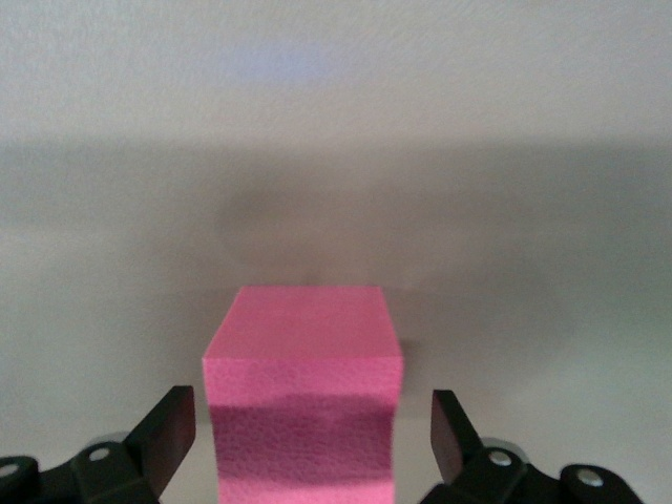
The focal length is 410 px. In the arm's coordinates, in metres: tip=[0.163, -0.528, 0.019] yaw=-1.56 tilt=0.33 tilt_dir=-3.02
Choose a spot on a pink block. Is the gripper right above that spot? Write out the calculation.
Pink block: pixel (305, 366)
Where the gripper would land: (313, 410)
Error right in the image ≈ -0.001 m
Error up in the image ≈ 0.046 m
Image right, in the arm's axes = (cos(yaw), sin(yaw)) = (cos(-1.56), sin(-1.56)) = (0.011, -1.000)
Image up, in the arm's axes = (-sin(yaw), cos(yaw)) = (1.000, 0.011)
Move = error right × image right + error up × image up = -0.001 × (0.011, -1.000) + 0.046 × (1.000, 0.011) = (0.046, 0.002) m
Goal = tip + move = (0.163, -0.528) + (0.046, 0.002) = (0.209, -0.526) m
Length of the move = √(0.046² + 0.002²) = 0.046 m
Lined up (within 0.02 m)? 0.046 ≥ 0.02, so no
